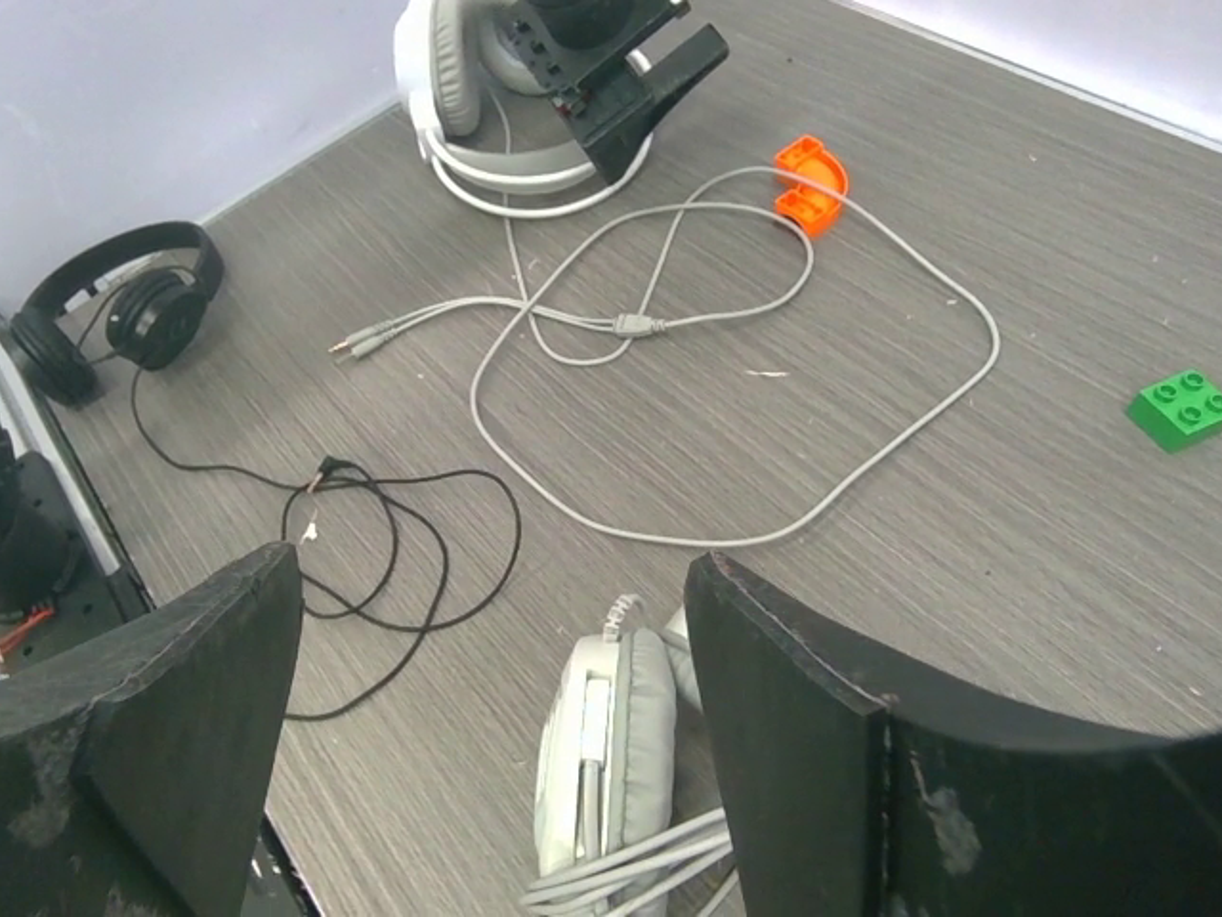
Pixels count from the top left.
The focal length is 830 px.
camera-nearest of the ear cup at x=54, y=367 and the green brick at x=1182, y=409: The green brick
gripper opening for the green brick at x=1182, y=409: 39 millimeters
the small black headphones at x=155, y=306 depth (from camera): 552 millimeters
